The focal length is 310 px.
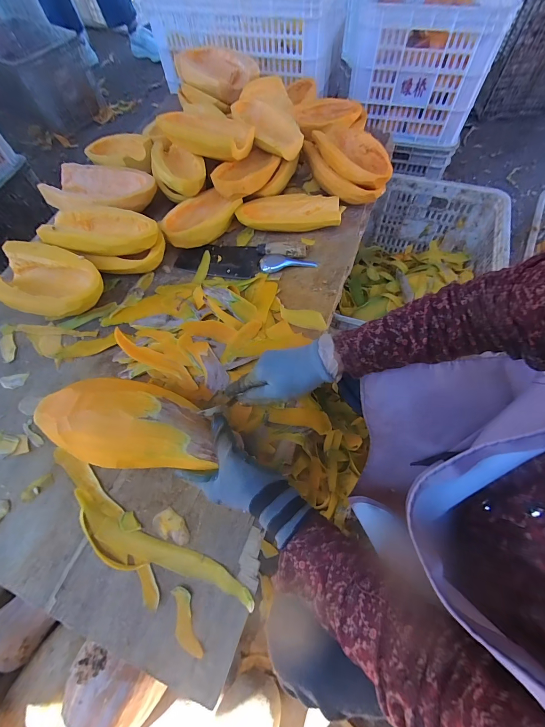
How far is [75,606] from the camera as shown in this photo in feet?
1.257

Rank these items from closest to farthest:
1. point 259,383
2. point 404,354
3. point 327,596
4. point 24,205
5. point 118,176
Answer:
point 327,596, point 404,354, point 259,383, point 118,176, point 24,205

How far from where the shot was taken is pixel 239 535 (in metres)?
0.416

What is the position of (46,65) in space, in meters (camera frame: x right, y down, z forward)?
(-1.024, -1.350, 1.397)

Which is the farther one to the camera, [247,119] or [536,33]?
[536,33]

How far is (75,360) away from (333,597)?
52.4 cm

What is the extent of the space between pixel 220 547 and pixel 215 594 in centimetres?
5.1

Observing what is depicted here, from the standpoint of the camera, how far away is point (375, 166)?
0.634 meters

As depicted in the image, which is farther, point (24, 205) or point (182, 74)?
point (24, 205)

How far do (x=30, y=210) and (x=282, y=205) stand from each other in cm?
94.9

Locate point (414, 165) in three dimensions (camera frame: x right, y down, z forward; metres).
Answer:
(0.449, -0.627, 0.977)

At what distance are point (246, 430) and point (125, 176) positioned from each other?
2.131ft

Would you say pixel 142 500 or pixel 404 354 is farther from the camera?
pixel 142 500

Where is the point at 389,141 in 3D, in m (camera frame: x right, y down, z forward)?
(0.308, -0.586, 0.814)

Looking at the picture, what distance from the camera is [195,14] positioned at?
86.4 centimetres

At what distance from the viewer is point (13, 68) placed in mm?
1333

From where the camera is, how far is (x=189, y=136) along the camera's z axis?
614mm

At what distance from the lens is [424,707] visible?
0.220 m

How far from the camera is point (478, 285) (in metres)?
0.330

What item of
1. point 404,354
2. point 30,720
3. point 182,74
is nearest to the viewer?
point 404,354

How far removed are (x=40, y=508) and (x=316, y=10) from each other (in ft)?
3.919

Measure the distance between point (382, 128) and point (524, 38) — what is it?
86.7 centimetres

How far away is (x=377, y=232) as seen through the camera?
99.8cm
